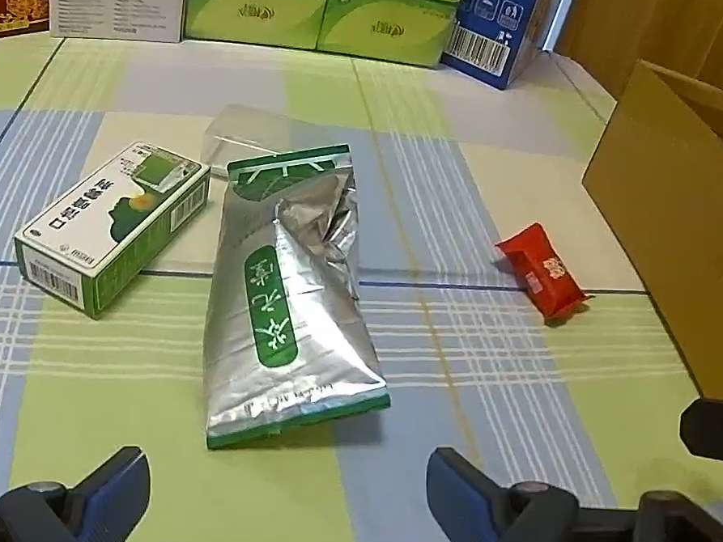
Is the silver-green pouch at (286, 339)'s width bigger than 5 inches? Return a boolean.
false
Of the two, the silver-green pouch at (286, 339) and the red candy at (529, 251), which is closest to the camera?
the silver-green pouch
